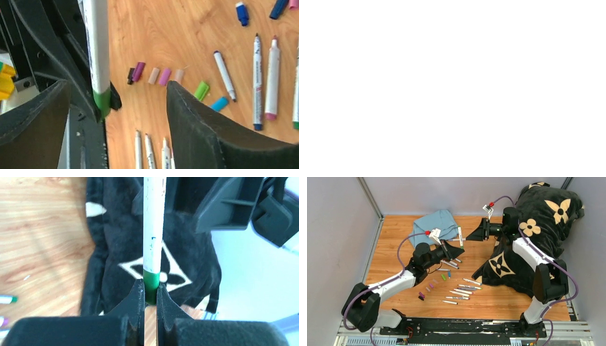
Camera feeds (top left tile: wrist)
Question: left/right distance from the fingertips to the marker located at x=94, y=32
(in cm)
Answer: 1.3 cm to the left

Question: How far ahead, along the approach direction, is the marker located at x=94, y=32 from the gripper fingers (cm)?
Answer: 2.5 cm

